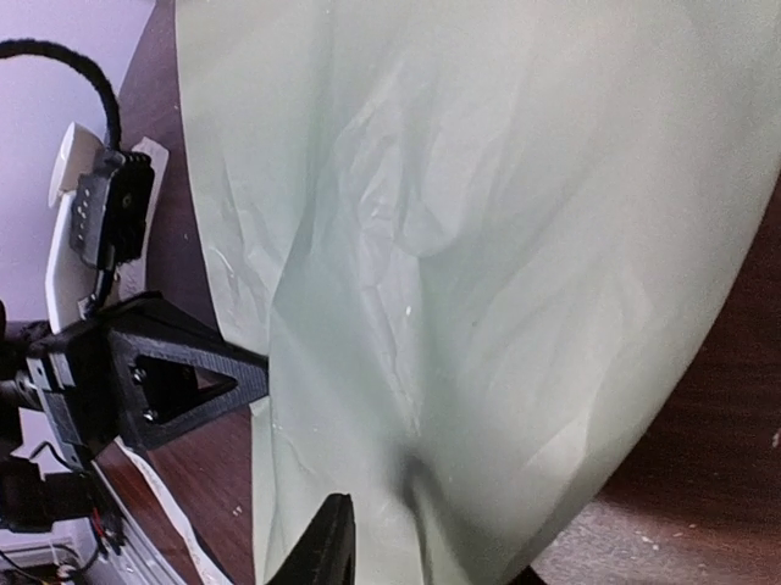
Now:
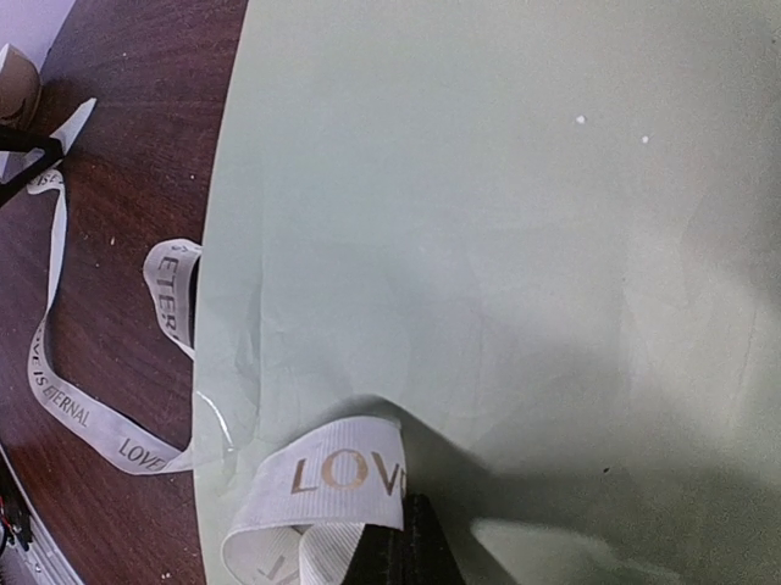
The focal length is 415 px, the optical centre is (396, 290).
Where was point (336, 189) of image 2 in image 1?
[327, 126]
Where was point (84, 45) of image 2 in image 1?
[139, 113]
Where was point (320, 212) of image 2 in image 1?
[319, 144]
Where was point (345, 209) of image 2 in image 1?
[334, 135]
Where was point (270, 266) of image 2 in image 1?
[293, 190]
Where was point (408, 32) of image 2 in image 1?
[355, 23]
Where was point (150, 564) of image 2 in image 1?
[223, 505]
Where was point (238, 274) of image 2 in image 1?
[274, 206]
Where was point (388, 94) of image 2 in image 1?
[349, 61]
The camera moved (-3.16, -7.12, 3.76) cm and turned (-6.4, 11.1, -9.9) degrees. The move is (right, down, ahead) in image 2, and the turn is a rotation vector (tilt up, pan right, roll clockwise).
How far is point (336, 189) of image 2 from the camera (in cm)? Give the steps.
Same point in image 1: (327, 126)
Lens distortion: too large to triangulate
Depth by eye ≈ 12.5 cm
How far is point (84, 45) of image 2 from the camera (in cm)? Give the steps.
Same point in image 1: (139, 113)
Lens distortion: too large to triangulate
Depth by eye ≈ 26.6 cm
